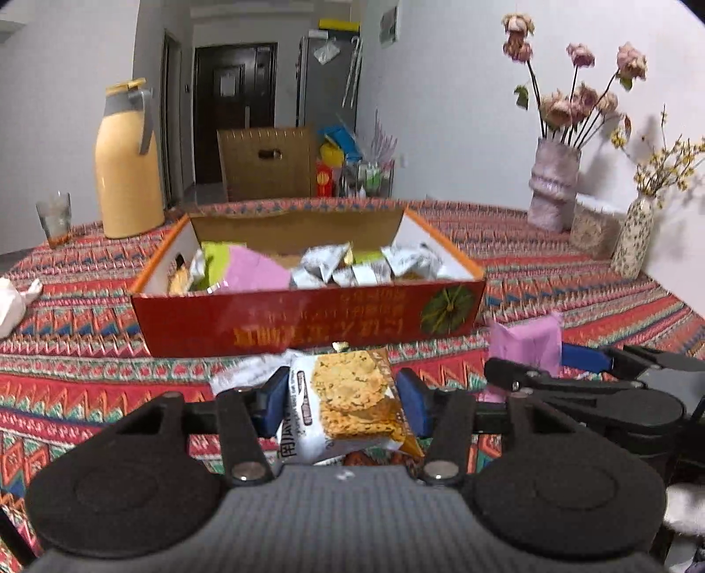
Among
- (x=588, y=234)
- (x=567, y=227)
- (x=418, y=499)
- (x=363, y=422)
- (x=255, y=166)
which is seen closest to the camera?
(x=418, y=499)

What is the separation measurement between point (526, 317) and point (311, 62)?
10.196ft

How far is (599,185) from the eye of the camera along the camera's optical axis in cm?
66.4

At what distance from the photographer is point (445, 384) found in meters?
0.272

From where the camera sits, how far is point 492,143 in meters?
1.119

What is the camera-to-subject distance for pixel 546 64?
0.726m

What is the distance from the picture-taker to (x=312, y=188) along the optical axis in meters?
1.297

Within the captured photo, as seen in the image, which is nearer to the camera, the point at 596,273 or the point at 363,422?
the point at 363,422

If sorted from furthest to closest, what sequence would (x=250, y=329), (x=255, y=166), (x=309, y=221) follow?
(x=255, y=166) > (x=309, y=221) > (x=250, y=329)

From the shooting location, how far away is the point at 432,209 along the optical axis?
2.531 feet

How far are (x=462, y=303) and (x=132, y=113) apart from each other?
641mm

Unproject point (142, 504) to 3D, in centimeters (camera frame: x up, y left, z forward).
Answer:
(-3.7, 3.6, 4.1)

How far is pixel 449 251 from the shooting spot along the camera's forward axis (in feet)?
1.212

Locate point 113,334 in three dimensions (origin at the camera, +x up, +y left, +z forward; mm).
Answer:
(-44, 255, 292)

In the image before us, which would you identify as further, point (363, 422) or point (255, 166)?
point (255, 166)

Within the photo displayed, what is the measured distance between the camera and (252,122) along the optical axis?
421.3cm

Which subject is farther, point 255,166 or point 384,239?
point 255,166

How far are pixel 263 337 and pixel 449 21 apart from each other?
1758 millimetres

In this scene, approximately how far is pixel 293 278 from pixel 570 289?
43.8 centimetres

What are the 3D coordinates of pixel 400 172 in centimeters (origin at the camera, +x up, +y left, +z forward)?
(79.4, -34.9, 202.8)

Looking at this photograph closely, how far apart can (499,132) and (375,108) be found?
5.281 ft

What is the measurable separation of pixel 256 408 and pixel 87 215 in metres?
3.214

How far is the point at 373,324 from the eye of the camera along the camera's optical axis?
0.977 feet
